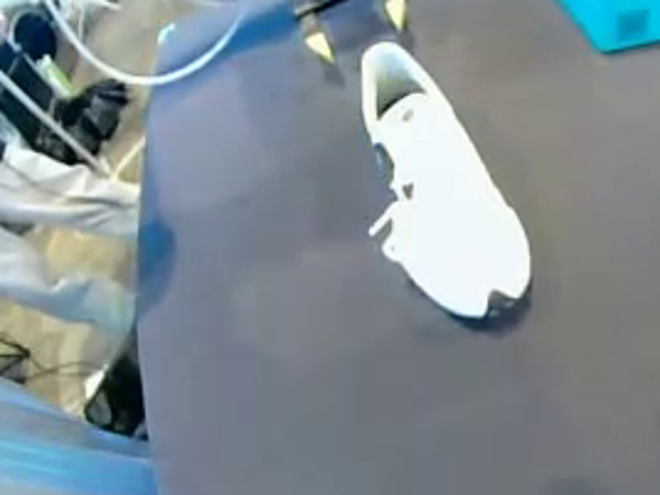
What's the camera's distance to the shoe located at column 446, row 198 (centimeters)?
42.1
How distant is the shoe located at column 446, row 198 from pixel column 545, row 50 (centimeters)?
29.6
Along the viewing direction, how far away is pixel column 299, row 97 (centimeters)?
69.7
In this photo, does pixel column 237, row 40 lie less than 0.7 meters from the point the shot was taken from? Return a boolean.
False
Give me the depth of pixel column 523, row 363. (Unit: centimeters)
40.6
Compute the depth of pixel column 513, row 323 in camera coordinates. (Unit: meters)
0.427
